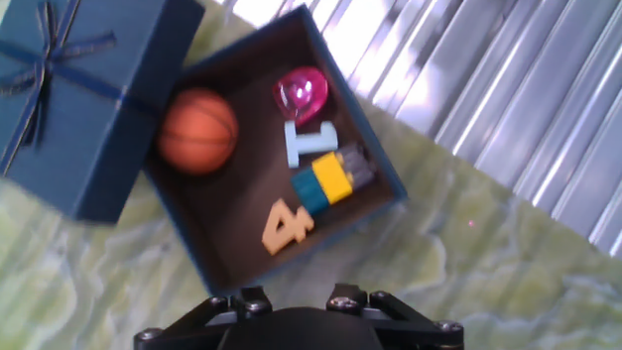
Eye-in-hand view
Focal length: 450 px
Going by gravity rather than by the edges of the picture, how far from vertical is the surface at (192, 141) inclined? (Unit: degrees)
72°

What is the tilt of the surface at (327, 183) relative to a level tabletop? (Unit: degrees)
8°

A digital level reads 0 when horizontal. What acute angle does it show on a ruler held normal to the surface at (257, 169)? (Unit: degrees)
89°

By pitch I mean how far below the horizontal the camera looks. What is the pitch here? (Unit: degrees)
87°

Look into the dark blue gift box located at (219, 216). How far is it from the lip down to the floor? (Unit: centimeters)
6 centimeters

